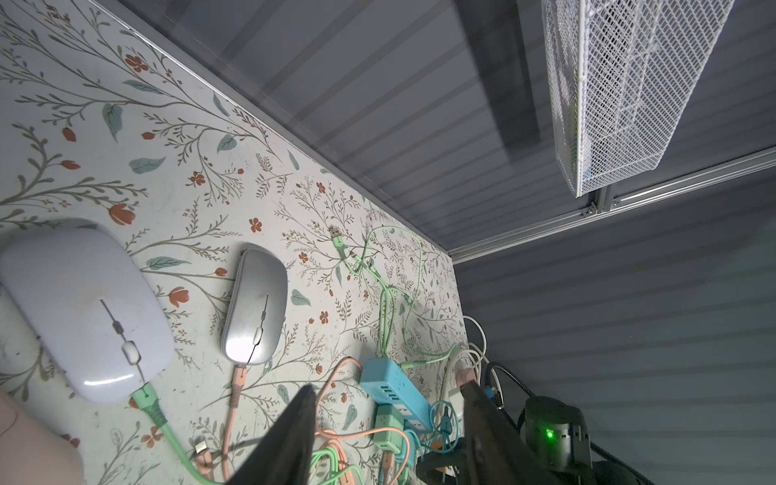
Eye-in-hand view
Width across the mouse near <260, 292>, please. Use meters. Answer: ~0.053 m
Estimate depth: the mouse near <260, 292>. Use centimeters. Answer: ~27.3 cm
